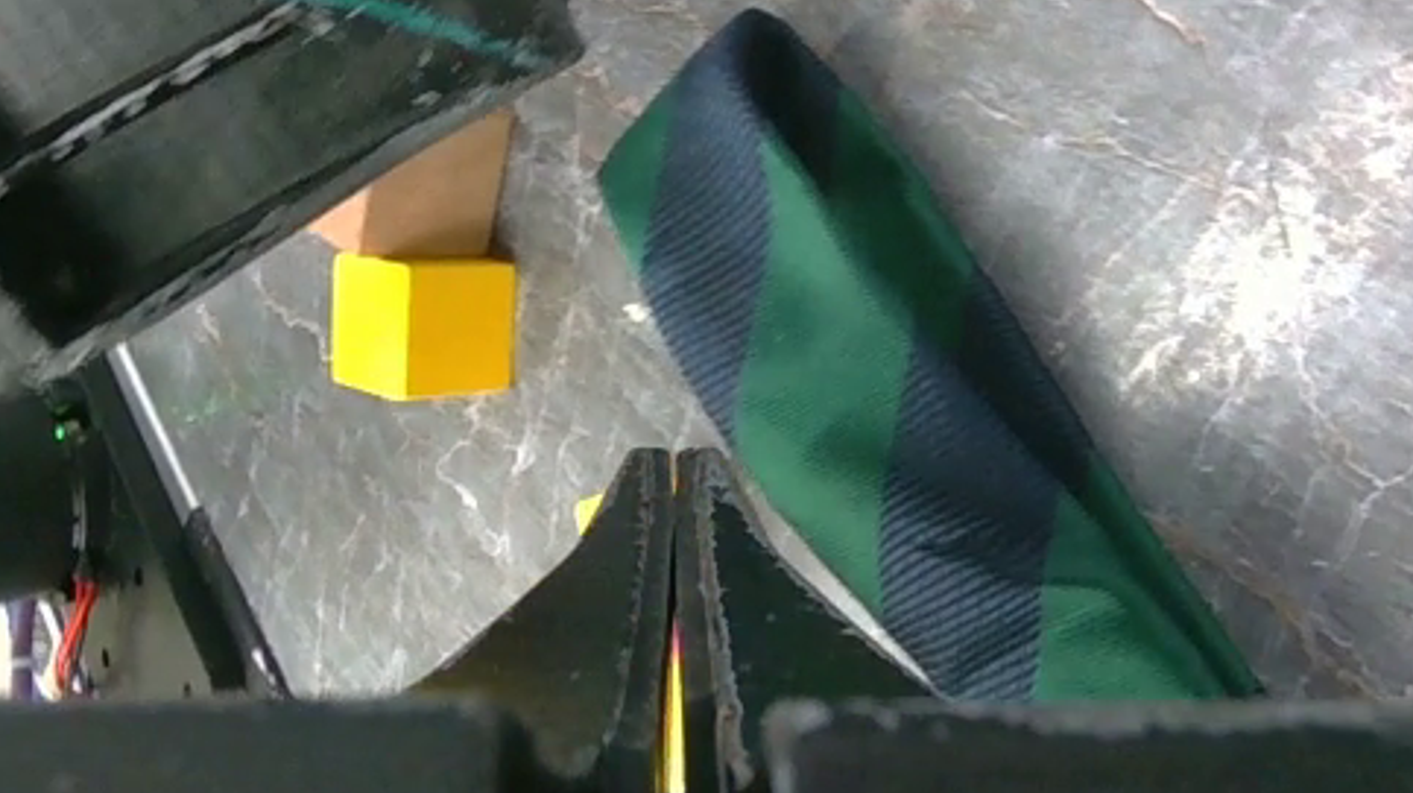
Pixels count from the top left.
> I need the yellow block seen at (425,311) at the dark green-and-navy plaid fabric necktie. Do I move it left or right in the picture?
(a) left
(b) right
(b) right
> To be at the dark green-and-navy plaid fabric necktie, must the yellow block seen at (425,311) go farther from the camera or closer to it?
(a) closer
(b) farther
(a) closer
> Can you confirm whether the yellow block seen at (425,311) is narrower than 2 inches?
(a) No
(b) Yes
(b) Yes
